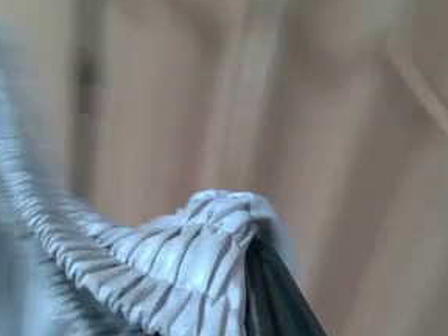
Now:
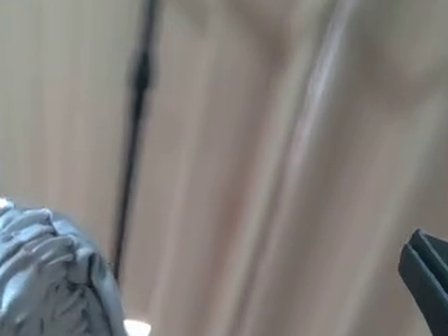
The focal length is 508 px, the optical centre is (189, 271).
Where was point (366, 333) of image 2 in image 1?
[318, 302]
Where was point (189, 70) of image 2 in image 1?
[132, 65]
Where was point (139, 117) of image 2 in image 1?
[87, 113]
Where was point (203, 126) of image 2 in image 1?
[150, 118]
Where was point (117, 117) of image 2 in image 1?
[66, 114]
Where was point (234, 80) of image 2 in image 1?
[175, 72]
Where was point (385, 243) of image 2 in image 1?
[327, 216]
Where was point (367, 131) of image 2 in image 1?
[303, 113]
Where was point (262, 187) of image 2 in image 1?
[211, 172]
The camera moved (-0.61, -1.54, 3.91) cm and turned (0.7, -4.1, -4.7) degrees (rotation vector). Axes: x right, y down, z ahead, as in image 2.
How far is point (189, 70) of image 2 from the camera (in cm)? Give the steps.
Same point in image 1: (132, 65)
Lens distortion: small
With the camera's turn undone = (132, 65) rotated by (-0.7, 4.1, 4.7) degrees = (185, 71)
Shift in x = 185 - 189 = -4 px, too small to triangulate
Depth by eye: about 85.2 cm
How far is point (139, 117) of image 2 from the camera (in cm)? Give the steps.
Same point in image 1: (87, 113)
Lens distortion: small
With the camera's turn undone = (87, 113) rotated by (-0.7, 4.1, 4.7) degrees = (137, 115)
Shift in x = 137 - 139 = -2 px, too small to triangulate
Depth by eye: about 93.5 cm
